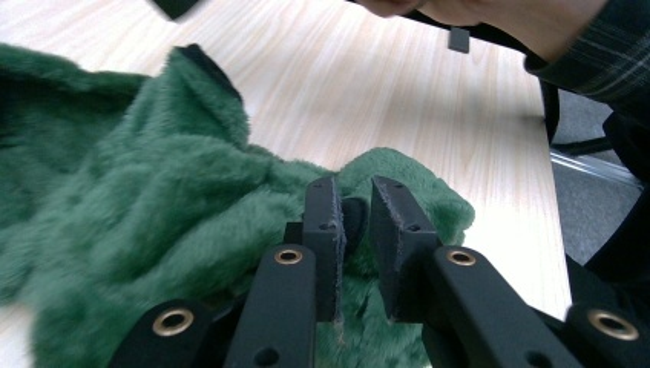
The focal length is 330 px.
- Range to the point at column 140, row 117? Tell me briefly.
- From where the picture was taken, the point at column 140, row 117 is about 15.8cm away.
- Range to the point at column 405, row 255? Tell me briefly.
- From where the picture was taken, the point at column 405, row 255 is about 7.8cm away.
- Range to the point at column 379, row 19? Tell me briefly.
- From where the picture was taken, the point at column 379, row 19 is about 36.2cm away.
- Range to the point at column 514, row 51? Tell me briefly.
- From where the picture was taken, the point at column 514, row 51 is about 35.7cm away.
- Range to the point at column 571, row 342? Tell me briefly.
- From where the picture was taken, the point at column 571, row 342 is about 5.6cm away.
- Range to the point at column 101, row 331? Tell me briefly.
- From where the picture was taken, the point at column 101, row 331 is about 11.7cm away.
